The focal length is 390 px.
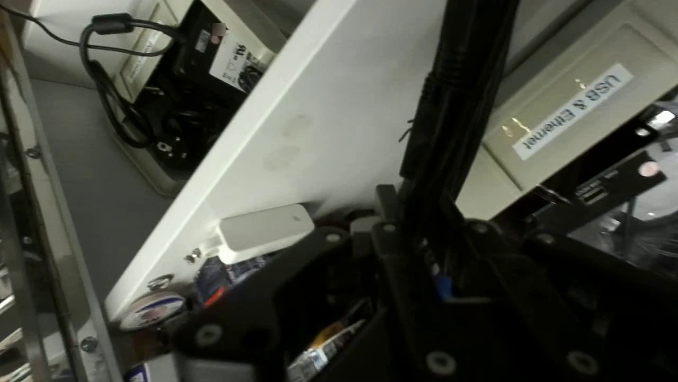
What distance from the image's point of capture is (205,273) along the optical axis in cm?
29.7

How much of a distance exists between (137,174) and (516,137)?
0.395m

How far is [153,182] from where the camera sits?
441 mm

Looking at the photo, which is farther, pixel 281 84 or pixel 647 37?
pixel 647 37

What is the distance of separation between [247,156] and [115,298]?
168 millimetres

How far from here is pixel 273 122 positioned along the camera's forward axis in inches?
7.94

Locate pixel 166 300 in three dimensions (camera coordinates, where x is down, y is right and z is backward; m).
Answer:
(0.082, -0.132, -0.294)

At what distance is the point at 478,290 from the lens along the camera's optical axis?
0.356 ft

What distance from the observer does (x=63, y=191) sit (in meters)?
0.363

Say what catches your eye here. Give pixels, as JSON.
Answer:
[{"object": "black cable", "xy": [458, 95]}]

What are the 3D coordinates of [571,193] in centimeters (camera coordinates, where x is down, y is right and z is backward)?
(0.1, 15.1, -25.4)

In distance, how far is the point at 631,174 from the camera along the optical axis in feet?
0.824

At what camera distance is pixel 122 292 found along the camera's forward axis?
0.280 meters

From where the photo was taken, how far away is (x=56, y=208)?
32.3cm

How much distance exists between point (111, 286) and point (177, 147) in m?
0.169

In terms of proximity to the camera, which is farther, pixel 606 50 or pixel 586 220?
pixel 586 220

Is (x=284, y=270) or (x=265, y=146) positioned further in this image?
(x=265, y=146)

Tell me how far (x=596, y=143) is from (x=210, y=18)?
350 millimetres
